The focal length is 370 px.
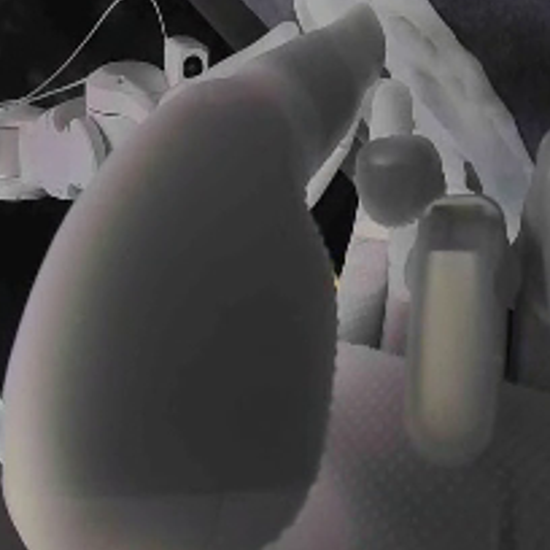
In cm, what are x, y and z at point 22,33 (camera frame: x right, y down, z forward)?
(-90.9, -62.1, 98.3)

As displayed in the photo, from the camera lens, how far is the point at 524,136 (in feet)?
0.36

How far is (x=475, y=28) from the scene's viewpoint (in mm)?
87

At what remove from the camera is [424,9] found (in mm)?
97

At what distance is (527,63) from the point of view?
8.0cm

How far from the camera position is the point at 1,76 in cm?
101.5

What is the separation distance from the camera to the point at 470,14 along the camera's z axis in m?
0.09

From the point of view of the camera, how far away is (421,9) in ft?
0.32

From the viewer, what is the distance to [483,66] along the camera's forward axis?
0.10 metres

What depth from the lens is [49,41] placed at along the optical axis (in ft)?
3.31
